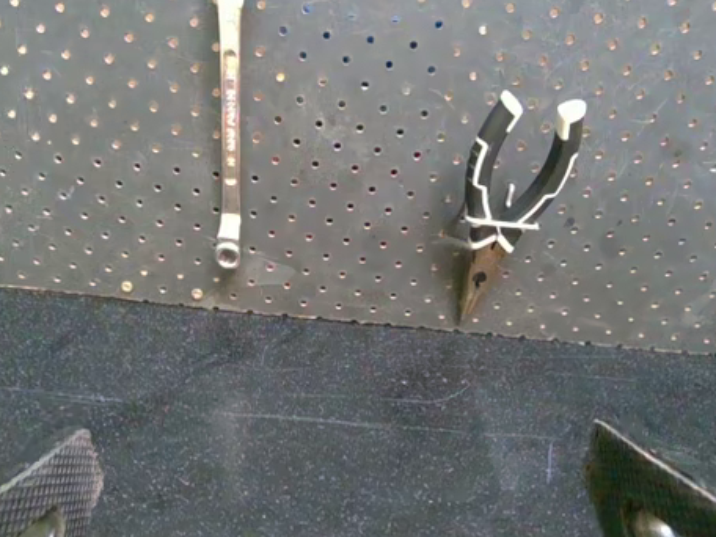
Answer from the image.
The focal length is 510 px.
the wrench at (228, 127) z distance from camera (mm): 304
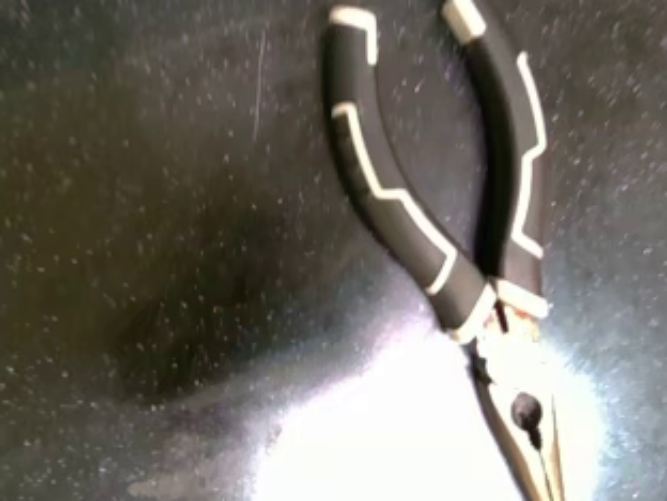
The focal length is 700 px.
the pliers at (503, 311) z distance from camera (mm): 194
